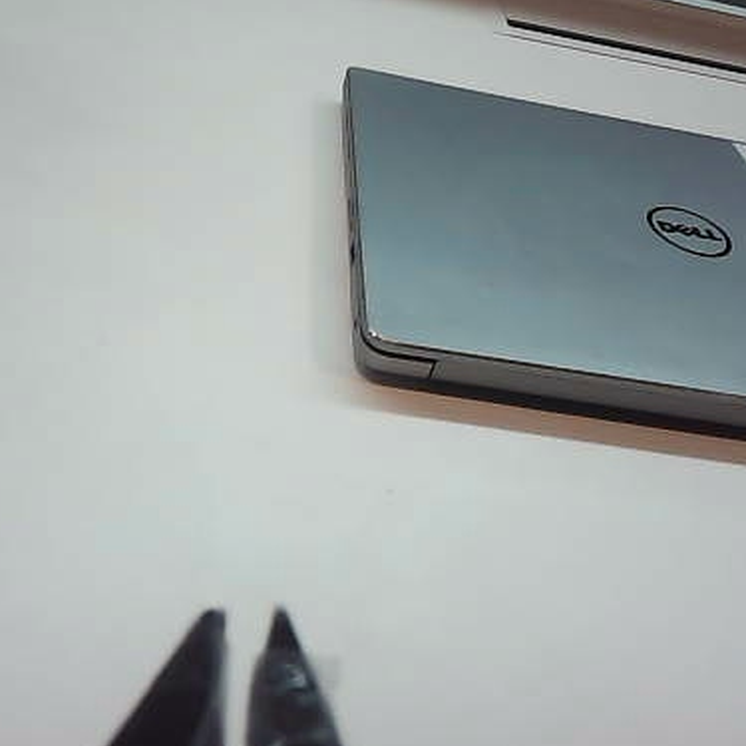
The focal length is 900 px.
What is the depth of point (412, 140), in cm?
44.5
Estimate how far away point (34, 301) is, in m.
0.328
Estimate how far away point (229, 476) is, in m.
0.285
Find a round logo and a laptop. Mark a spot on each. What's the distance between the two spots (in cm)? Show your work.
Round logo: pixel (683, 227), depth: about 43.4 cm
Laptop: pixel (554, 257), depth: about 38.8 cm
Gap across the image: about 7.4 cm
Depth gap = 43.4 - 38.8 = 4.6 cm
Distance = sqrt(gap across the image^2 + depth gap^2) = sqrt(7.4^2 + 4.6^2) = 8.7 cm
